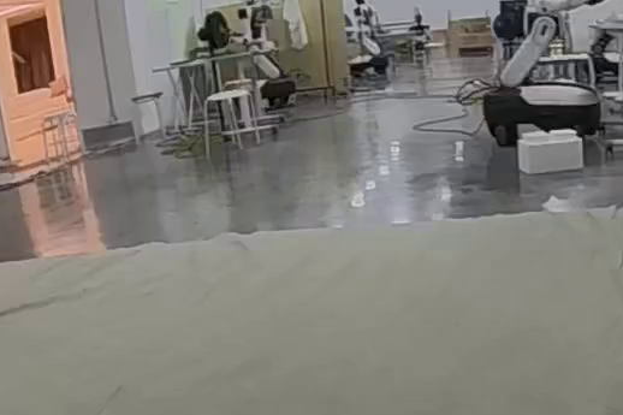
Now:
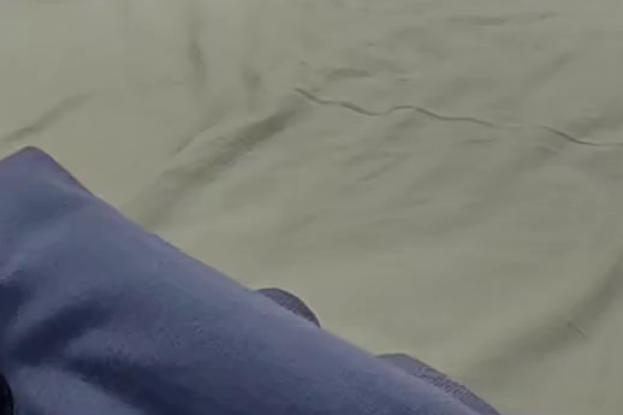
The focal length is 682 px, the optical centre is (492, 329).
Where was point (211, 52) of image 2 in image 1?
out of view
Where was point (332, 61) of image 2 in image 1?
out of view
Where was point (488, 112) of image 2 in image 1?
out of view
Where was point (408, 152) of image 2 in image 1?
out of view
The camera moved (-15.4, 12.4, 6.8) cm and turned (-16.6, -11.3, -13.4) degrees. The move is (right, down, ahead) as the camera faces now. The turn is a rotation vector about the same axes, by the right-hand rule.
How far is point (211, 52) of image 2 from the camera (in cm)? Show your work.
Match in image 1: out of view, so can't triangulate
Estimated depth ≈ 38.0 cm
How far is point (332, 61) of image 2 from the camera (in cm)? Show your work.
Match in image 1: out of view, so can't triangulate
Estimated depth ≈ 36.2 cm
